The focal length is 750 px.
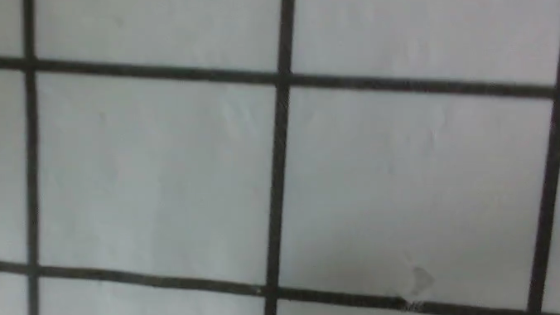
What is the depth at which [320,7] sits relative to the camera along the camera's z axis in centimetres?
13.5

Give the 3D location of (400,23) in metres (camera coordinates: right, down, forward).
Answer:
(0.020, -0.023, 0.134)

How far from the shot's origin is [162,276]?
0.463 ft

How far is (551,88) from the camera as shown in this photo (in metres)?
0.134

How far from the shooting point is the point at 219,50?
13.6 cm

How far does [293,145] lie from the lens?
13.7 centimetres

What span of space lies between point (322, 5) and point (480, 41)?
0.028 metres

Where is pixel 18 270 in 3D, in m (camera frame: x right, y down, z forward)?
(-0.051, 0.022, 0.142)

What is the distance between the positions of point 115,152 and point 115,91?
11 mm

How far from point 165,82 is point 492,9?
5.8 cm

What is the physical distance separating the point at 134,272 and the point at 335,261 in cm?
3.8

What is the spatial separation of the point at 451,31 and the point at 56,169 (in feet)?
0.247

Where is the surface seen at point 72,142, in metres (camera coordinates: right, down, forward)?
(-0.039, -0.003, 0.139)

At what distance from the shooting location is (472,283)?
0.454ft

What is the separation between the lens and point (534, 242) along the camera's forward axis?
0.450 feet

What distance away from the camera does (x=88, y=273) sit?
14.2cm

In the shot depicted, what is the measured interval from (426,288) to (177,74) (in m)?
0.060

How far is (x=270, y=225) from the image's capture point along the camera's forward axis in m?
0.139
